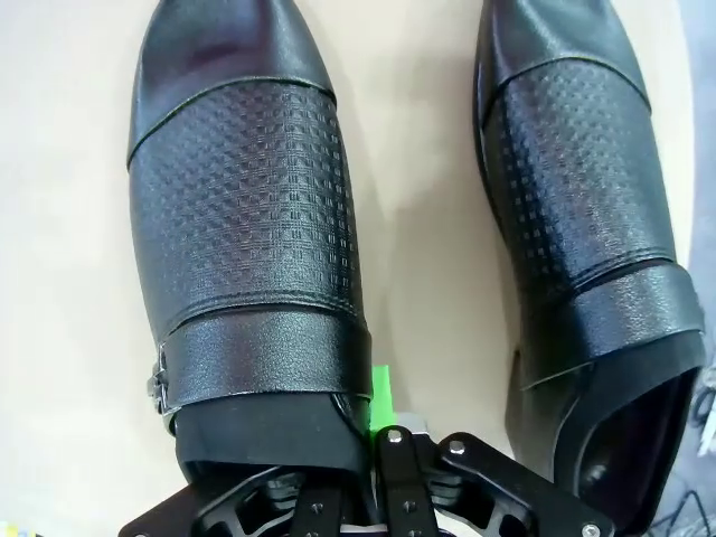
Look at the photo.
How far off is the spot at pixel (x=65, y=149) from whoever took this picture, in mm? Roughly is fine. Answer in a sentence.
The spot at pixel (x=65, y=149) lies at roughly 162 mm from the camera.
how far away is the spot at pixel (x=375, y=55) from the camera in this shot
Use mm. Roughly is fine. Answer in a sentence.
Measured from the camera, the spot at pixel (x=375, y=55) is 156 mm away.
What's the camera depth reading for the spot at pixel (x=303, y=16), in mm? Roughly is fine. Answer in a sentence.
The distance between the lens and the spot at pixel (x=303, y=16) is 149 mm.
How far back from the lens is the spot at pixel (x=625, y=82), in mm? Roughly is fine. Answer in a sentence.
The spot at pixel (x=625, y=82) is at a depth of 123 mm.
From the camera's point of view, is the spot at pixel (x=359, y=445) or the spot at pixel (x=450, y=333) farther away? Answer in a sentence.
Of the two, the spot at pixel (x=450, y=333) and the spot at pixel (x=359, y=445), the farther is the spot at pixel (x=450, y=333).
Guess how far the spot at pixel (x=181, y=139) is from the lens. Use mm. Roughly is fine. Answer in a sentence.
From the look of it, the spot at pixel (x=181, y=139) is 126 mm from the camera.
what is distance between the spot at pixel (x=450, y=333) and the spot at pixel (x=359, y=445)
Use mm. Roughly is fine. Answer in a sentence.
The Euclidean distance from the spot at pixel (x=450, y=333) to the spot at pixel (x=359, y=445) measures 108 mm.
